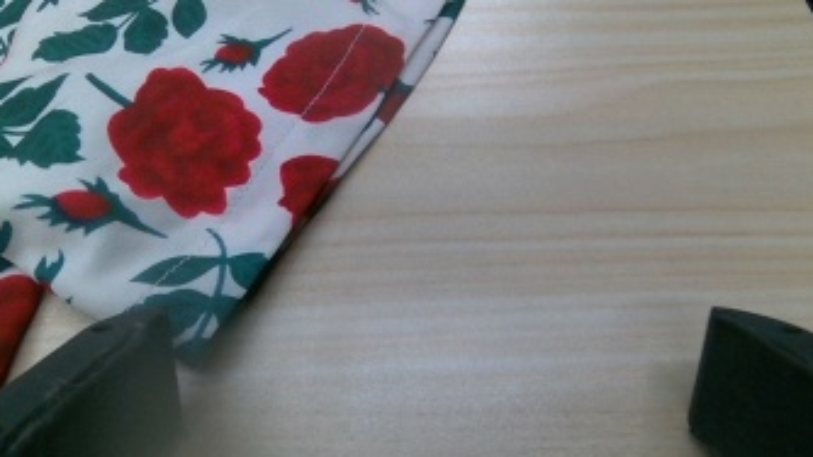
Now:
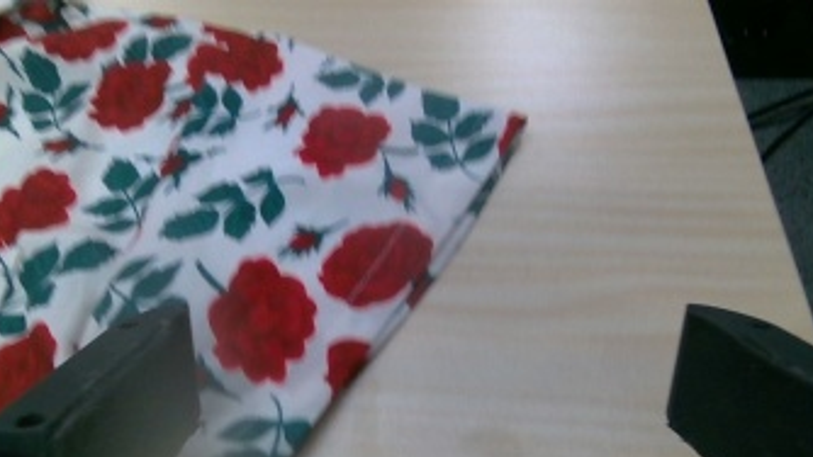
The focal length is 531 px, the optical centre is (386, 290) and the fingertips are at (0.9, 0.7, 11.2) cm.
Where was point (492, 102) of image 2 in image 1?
out of view
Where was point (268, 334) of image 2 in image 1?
[197, 155]
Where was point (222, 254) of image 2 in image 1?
[124, 67]
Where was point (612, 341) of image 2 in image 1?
[636, 143]
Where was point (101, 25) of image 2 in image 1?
out of view
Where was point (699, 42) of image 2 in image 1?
out of view
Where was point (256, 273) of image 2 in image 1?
[173, 84]
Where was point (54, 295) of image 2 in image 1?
out of view
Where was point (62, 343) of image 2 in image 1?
out of view
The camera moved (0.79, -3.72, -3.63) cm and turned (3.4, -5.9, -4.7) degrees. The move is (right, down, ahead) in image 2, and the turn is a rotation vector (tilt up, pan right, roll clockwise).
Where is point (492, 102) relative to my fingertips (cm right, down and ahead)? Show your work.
Same point in image 1: out of view, so can't triangulate
Estimated depth ≈ 21.0 cm
Right of the camera = (x − centre x) × depth / focal length = (492 − 386) × 21.0 / 531 = 4.2 cm
Down from the camera = (y − centre y) × depth / focal length = (102 − 290) × 21.0 / 531 = -7.4 cm
Offset = (right, down, depth) − fingertips = (4.2, -7.4, 21.0) − (0.9, 0.7, 11.2) = (3.3, -8.1, 9.8) cm
Between the fingers? no
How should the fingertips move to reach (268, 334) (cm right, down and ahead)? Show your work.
Same point in image 1: (197, 155)
Lens distortion: small
Without the rotation = (197, 155) rotated by (-3.4, 5.9, 4.7) degrees = (268, 179)
Parallax in y = 179 − 334 = -155 px
Pixels from centre = 179 − 290 = -111 px
Depth = (focal length × move down − pixels from centre × move ahead) / parallax = (531 × (-3.72) − (-111) × (-3.63)) / (-155) = (-1975.32 − 402.93) / (-155) = -2378.25 / (-155) = 15.3 cm
Right of the camera = (x − centre x) × depth / focal length = (268 − 386) × 15.3 / 531 = -3.4 cm
Down from the camera = (y − centre y) × depth / focal length = (334 − 290) × 15.3 / 531 = 1.3 cm
Offset = (right, down, depth) − fingertips = (-3.4, 1.3, 15.3) − (0.9, 0.7, 11.2) = (-4.3, 0.6, 4.1) cm
Between the fingers? no
